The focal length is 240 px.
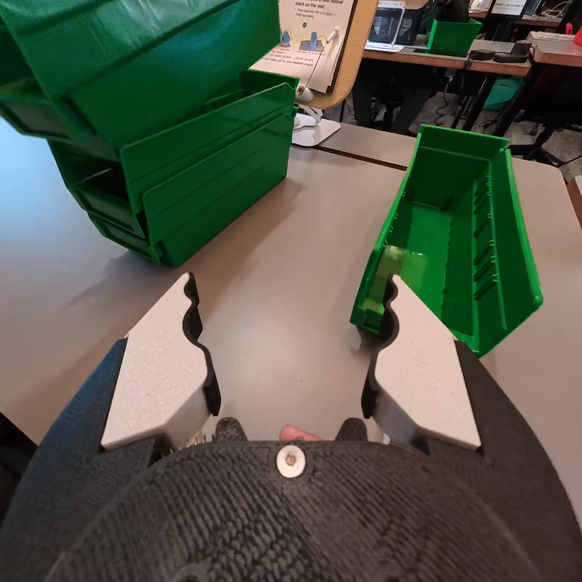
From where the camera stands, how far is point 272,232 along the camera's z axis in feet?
1.123

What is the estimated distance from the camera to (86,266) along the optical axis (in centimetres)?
29.3

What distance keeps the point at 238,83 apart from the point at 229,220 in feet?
0.712

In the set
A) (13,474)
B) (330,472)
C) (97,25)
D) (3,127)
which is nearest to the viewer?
(330,472)

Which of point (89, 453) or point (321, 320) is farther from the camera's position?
point (321, 320)

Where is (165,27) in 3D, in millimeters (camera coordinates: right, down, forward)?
(-91, -191, 177)

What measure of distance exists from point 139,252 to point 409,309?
0.913 feet

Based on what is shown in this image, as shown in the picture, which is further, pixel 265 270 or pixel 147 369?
pixel 265 270

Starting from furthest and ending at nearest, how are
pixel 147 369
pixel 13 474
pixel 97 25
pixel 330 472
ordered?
pixel 13 474
pixel 97 25
pixel 147 369
pixel 330 472

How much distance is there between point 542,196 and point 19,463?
2.615 feet

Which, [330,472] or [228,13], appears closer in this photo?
[330,472]

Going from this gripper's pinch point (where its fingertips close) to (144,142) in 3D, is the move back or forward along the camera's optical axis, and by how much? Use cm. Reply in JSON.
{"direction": "forward", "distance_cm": 3.6}

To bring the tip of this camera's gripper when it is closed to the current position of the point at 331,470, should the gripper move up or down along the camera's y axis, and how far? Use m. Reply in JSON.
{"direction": "down", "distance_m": 0.050}

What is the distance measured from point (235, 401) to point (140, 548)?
0.174 meters

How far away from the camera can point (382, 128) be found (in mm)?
2010

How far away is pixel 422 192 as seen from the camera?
38.1 cm

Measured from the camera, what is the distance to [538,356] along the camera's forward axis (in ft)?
0.772

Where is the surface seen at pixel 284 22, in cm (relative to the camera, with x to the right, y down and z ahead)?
(-1.1, -44.4, 40.3)

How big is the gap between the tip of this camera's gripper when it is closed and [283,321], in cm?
11.1

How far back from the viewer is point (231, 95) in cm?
35.8

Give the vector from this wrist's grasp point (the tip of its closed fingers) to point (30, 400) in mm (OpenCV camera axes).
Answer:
(-213, 105, 48)

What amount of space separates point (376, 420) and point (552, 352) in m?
0.284

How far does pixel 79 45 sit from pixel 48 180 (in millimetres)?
393

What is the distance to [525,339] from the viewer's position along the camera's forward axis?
0.247m

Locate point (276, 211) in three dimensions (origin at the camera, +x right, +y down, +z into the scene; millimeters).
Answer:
(-22, -122, 373)

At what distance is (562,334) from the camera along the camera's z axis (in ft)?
0.823

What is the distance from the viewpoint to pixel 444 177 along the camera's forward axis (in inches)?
13.99
